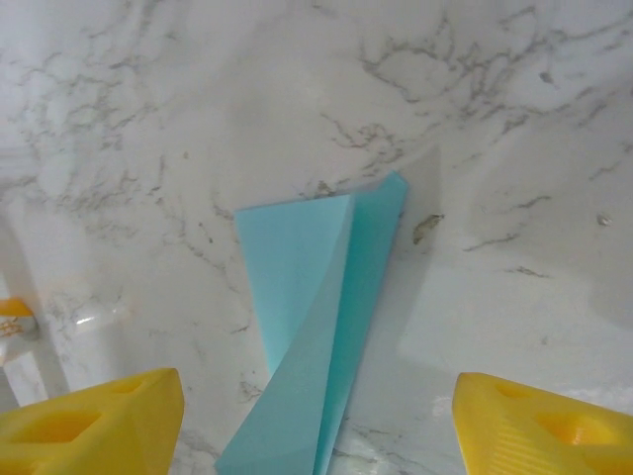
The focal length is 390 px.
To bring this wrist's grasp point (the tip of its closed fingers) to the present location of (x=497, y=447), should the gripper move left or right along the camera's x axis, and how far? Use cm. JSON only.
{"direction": "right", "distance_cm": 3.3}

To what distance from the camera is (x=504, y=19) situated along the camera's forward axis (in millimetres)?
104

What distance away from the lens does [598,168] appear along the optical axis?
10.1cm

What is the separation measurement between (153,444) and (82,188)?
0.245m

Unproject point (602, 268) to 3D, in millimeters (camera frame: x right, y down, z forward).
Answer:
(79, 8, 106)

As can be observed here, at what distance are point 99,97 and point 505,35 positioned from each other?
221mm

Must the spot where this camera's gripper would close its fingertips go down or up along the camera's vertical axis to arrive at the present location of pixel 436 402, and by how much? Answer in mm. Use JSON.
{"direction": "down", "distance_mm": 26}

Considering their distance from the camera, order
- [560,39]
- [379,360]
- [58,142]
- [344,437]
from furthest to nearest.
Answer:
[58,142]
[344,437]
[379,360]
[560,39]

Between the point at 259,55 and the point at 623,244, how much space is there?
0.138 meters

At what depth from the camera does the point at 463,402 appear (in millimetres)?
88

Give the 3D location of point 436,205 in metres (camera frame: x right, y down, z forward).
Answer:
(0.040, -0.012, 0.129)

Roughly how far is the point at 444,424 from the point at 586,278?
7.7 centimetres

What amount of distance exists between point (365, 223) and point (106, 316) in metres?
0.252

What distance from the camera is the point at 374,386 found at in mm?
164

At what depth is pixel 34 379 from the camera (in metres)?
0.478

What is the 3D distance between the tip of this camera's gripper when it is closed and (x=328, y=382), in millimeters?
89

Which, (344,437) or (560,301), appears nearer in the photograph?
(560,301)

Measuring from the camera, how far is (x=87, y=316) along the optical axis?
1.073 feet

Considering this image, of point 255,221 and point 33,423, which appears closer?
point 33,423

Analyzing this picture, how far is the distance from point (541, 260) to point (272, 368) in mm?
138

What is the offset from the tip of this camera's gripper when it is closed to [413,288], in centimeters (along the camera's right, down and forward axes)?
(3.5, -1.9, 4.8)

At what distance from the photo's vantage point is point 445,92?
0.387 feet

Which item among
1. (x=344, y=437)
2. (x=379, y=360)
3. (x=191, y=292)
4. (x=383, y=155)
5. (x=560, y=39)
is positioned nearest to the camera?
(x=560, y=39)

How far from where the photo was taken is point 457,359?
0.139 m

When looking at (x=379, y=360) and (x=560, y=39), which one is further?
(x=379, y=360)

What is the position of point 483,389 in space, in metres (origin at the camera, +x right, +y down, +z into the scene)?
(0.034, 0.030, 0.079)

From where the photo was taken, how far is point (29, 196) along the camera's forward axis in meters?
0.334
